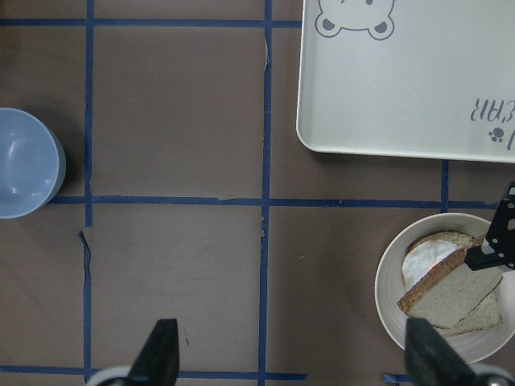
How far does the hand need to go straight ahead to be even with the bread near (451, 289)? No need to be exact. approx. 29 cm
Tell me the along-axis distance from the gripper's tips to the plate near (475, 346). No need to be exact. approx. 31 cm
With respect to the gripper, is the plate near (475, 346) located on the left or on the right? right
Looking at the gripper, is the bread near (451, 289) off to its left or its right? right
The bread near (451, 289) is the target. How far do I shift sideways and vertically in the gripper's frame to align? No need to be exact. right 22 cm; down 9 cm
